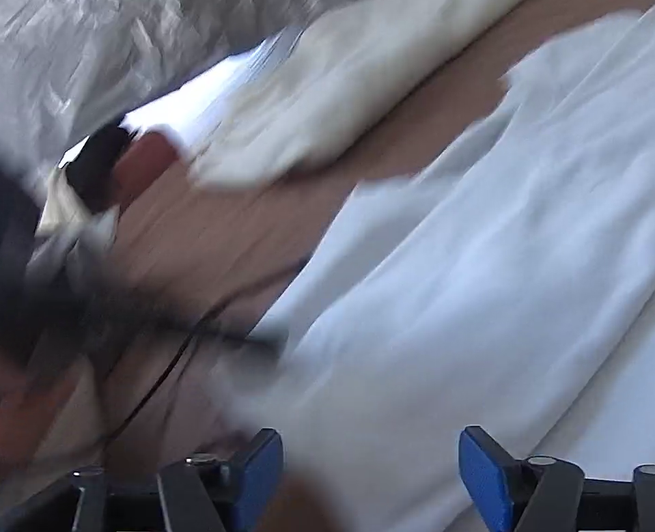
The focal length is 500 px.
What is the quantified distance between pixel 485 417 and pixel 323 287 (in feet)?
0.48

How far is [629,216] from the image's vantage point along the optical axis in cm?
23.7

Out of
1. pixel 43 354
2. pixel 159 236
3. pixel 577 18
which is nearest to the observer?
pixel 43 354

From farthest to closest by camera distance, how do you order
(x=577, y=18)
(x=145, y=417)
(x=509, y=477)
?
(x=577, y=18) > (x=145, y=417) > (x=509, y=477)

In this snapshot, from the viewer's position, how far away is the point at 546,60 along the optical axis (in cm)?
36.6

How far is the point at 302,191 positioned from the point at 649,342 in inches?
12.66

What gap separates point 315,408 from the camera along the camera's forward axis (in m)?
0.25

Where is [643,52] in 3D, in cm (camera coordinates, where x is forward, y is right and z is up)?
(32.4, 24.3, 17.8)

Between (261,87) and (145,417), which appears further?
(261,87)

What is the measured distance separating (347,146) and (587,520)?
1.317 feet

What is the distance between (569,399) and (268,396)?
157mm

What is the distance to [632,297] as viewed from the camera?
210mm

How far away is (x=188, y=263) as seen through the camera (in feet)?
1.58

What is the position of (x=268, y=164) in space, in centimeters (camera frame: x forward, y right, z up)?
(47.8, -5.6, 9.6)

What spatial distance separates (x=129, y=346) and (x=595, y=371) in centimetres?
37.3

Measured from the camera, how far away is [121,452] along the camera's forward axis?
34.2cm

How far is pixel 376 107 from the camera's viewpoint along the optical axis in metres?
0.45

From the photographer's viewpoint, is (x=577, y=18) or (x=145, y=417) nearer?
(x=145, y=417)

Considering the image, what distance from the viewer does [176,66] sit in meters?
1.00

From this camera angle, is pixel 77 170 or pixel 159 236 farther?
pixel 77 170

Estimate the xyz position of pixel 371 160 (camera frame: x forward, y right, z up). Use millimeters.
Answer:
(427, 36, 89)

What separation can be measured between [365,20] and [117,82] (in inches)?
21.55

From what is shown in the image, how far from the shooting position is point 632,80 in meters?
0.31
